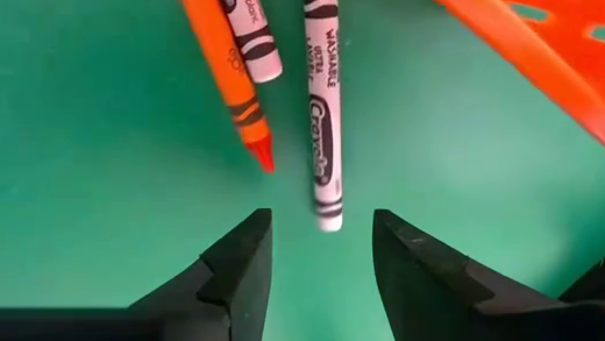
> Locate an orange plastic basket and estimate the distance from the camera (cm). Format: JSON
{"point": [554, 29], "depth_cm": 8.2}
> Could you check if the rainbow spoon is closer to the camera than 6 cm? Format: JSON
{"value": null}
> At which pixel can you see a thin white paper-wrapped crayon, and how far away, in cm? Format: JSON
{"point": [320, 87], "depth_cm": 10.2}
